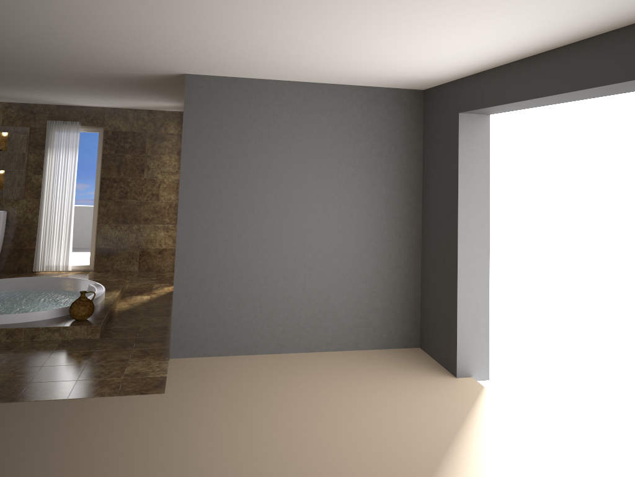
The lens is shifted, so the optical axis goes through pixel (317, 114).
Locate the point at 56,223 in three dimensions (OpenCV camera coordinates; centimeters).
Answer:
(-389, 162, 800)

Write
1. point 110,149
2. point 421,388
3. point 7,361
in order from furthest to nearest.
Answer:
point 110,149, point 7,361, point 421,388

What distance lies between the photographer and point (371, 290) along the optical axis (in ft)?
16.7

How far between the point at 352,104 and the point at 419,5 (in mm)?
2623

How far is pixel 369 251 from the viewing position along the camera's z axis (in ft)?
16.8

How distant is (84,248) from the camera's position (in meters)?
10.3

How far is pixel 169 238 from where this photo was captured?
27.5 ft

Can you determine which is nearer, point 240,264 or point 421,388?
point 421,388

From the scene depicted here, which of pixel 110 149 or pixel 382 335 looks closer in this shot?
pixel 382 335

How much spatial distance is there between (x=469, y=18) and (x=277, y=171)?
2682 mm

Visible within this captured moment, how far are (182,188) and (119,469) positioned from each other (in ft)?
7.37

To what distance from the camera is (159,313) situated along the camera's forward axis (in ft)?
19.7

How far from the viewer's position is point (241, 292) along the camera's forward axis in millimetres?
4831

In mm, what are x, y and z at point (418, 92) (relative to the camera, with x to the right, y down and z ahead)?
(1018, -222, 5380)

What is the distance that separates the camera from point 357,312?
5.05m

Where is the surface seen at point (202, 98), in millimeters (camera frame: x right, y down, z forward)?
(-1052, -152, 4902)

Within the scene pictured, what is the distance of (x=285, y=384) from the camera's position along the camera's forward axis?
4.19 metres

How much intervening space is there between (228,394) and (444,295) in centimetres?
199

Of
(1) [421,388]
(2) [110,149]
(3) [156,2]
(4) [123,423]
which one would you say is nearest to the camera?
(3) [156,2]

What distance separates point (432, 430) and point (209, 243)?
2335mm

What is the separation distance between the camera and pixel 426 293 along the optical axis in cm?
507

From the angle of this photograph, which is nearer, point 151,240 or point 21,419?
point 21,419

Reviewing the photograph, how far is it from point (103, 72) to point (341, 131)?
7.56 ft
